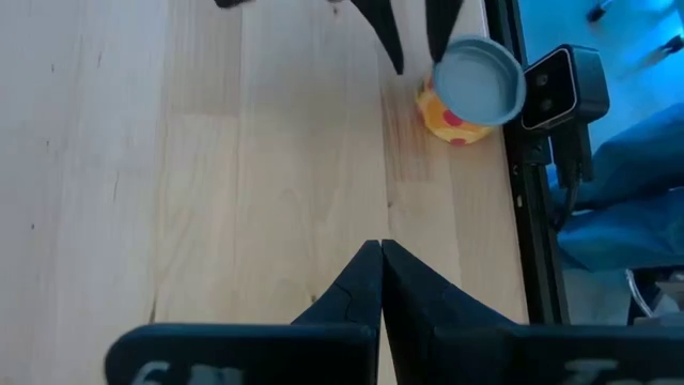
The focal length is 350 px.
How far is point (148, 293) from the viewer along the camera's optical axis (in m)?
0.189

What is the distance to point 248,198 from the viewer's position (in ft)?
0.694

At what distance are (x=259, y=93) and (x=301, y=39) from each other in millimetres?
53

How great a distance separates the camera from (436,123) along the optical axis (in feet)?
0.763

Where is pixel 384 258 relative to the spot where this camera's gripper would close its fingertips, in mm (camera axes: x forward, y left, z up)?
(-19, 0, 3)

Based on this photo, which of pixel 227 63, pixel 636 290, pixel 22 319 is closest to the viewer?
pixel 22 319

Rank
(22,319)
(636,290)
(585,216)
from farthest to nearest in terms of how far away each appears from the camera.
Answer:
(636,290) > (585,216) > (22,319)

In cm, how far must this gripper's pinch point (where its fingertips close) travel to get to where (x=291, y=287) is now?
11.1

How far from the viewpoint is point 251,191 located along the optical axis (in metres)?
0.213

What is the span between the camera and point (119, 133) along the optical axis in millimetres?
204

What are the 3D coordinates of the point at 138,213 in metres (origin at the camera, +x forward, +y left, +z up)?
(0.197, 0.118, -0.010)

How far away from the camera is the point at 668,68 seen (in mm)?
1428

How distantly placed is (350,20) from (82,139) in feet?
0.628

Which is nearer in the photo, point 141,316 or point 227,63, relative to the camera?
point 141,316

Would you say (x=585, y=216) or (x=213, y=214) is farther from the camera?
(x=585, y=216)

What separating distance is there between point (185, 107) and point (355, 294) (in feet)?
0.633

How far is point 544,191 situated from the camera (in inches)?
9.90

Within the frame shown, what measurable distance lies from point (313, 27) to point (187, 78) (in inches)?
3.71

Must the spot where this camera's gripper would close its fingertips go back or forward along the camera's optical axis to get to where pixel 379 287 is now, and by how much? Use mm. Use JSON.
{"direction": "back", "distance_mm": 34}

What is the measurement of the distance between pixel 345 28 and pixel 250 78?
0.265 ft

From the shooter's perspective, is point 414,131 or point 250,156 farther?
point 414,131

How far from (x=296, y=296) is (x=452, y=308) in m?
0.154

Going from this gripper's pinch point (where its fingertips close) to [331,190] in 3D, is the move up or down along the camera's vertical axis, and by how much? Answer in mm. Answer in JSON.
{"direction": "up", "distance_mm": 23}

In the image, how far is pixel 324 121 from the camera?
0.233 metres

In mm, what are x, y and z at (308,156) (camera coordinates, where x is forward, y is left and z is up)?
(225, 24, 26)

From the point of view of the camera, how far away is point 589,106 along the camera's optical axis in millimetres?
211

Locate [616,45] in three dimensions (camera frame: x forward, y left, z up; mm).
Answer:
(1401, -1109, 618)
